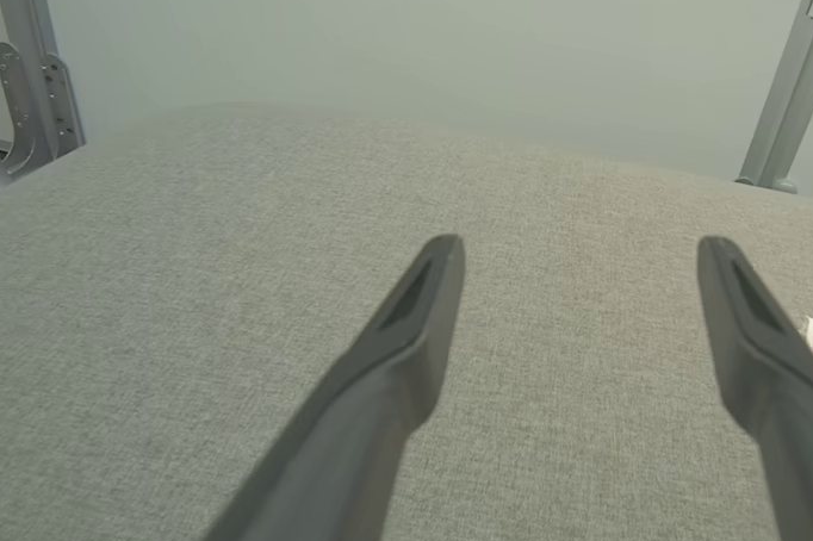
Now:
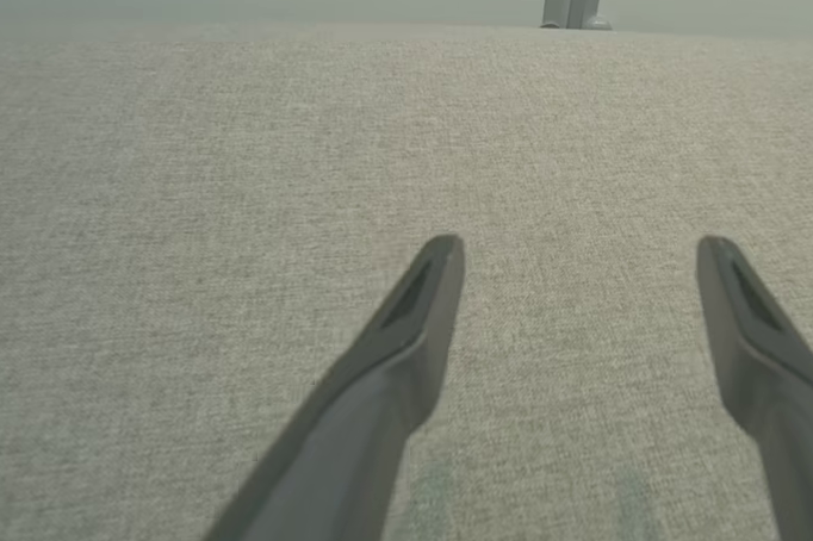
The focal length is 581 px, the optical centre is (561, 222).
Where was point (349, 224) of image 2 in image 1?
[646, 291]
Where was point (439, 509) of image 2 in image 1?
[705, 447]
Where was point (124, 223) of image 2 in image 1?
[524, 262]
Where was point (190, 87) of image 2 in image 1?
[542, 191]
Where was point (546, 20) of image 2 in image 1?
[741, 176]
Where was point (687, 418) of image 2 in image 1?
out of view
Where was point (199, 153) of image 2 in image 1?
[556, 232]
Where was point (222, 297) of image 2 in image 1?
[582, 313]
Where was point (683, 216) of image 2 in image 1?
out of view
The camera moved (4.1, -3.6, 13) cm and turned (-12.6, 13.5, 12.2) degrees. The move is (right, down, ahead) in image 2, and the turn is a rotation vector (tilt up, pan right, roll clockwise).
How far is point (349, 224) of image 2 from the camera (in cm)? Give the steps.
Same point in image 1: (646, 291)
Lens distortion: small
Corrected for the turn = (646, 291) rotated by (12.6, -13.5, -12.2) degrees = (508, 158)
Parallax in x = 508 - 349 = 159 px
Pixels from centre = 508 - 561 = -53 px
Depth = (focal length · move right - pixels from centre · move ahead) / parallax = (581 · 4.1 - (-53) · 13) / 159 = (2382.1 - (-689)) / 159 = 3071.1 / 159 = 19.3 cm
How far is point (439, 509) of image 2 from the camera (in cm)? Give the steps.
Same point in image 1: (705, 447)
Lens distortion: small
Corrected for the turn = (705, 447) rotated by (12.6, -13.5, -12.2) degrees = (589, 287)
Parallax in y = 287 - 509 = -222 px
Pixels from centre = 287 - 222 = 65 px
Depth = (focal length · move down - pixels from centre · move ahead) / parallax = (581 · (-3.6) - 65 · 13) / (-222) = (-2091.6 - 845) / (-222) = -2936.6 / (-222) = 13.2 cm
